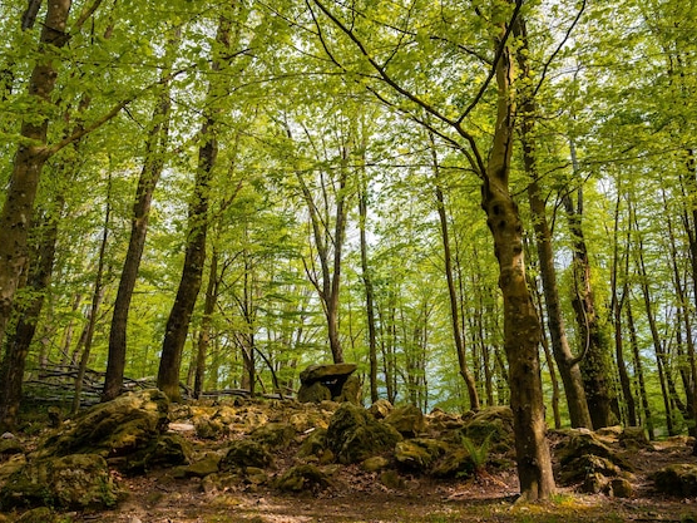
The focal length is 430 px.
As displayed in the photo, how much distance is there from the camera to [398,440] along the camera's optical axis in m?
6.37

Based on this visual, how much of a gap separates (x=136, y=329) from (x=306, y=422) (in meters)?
13.1

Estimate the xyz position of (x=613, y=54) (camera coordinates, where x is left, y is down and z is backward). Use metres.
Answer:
(-3.29, -2.57, -5.46)

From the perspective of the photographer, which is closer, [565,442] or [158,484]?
[158,484]

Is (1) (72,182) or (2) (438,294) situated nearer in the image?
(1) (72,182)

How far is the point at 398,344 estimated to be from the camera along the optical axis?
21.1 meters

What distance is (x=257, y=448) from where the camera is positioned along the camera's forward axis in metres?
5.85

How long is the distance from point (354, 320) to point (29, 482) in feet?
62.8

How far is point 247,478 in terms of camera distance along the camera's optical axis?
17.3ft

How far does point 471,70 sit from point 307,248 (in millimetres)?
12503

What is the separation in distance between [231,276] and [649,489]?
1570 cm

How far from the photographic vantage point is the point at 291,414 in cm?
837

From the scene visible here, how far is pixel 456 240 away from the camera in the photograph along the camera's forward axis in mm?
16901

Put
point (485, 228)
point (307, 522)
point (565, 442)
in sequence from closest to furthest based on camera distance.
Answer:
point (307, 522)
point (565, 442)
point (485, 228)

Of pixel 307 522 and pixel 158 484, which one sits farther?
pixel 158 484

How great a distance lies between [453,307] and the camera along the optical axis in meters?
11.4

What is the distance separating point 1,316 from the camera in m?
5.49

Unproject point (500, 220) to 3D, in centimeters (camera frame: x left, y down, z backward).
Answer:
(-174, -47, -500)

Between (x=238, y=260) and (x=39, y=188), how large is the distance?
7.30m

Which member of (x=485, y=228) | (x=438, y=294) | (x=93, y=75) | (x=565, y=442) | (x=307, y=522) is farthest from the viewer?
(x=438, y=294)

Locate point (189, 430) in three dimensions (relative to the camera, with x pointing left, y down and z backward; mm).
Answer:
(2697, 2878, -7289)

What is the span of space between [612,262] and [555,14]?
46.7 ft

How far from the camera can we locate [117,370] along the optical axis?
371 inches
